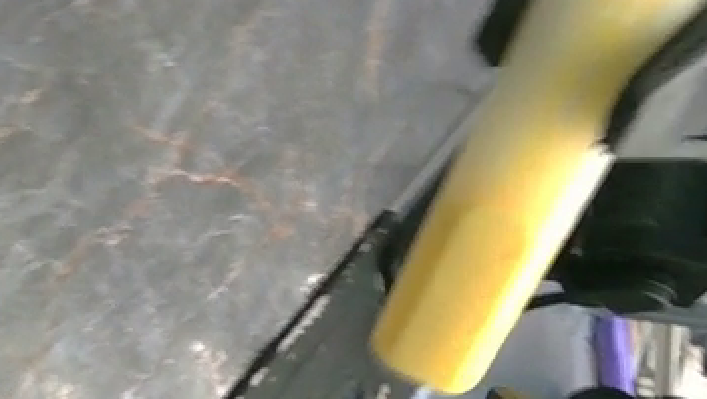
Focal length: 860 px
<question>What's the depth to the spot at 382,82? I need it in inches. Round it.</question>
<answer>About 17 inches.</answer>
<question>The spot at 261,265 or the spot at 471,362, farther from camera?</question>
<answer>It would be the spot at 261,265.</answer>
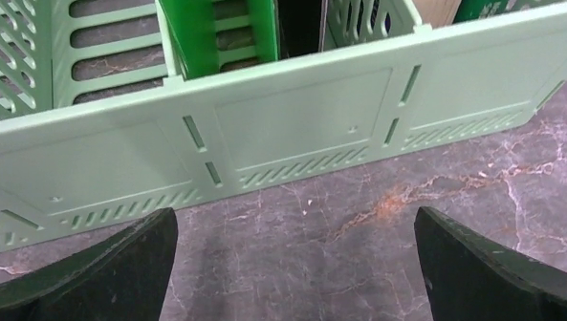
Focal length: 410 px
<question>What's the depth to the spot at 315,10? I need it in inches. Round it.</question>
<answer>About 5 inches.</answer>
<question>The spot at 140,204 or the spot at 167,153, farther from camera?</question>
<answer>It would be the spot at 140,204.</answer>
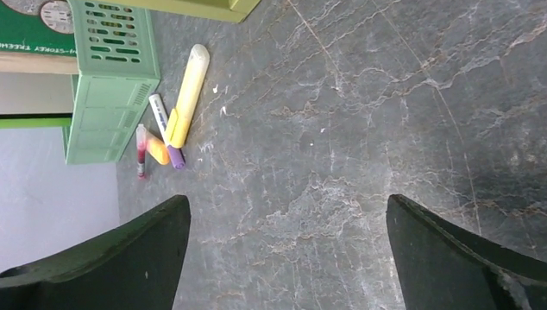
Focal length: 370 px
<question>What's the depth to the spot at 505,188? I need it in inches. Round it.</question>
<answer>About 5 inches.</answer>
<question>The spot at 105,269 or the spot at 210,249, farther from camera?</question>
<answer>It would be the spot at 210,249.</answer>
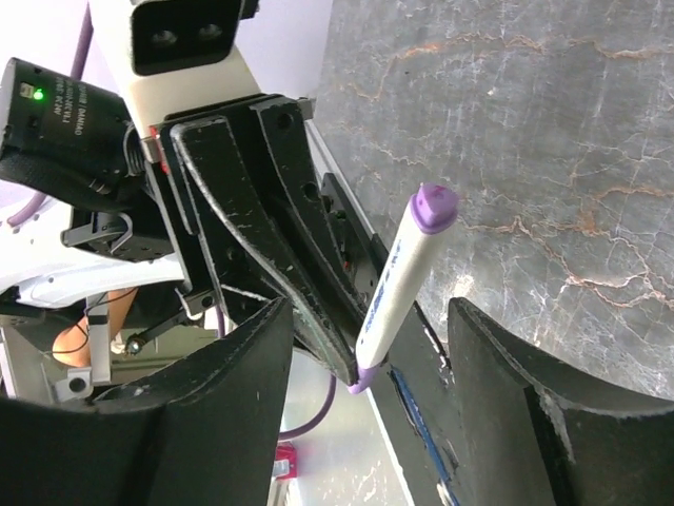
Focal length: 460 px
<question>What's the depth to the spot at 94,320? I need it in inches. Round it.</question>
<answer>About 31 inches.</answer>
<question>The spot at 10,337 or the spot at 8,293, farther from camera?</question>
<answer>It would be the spot at 10,337.</answer>
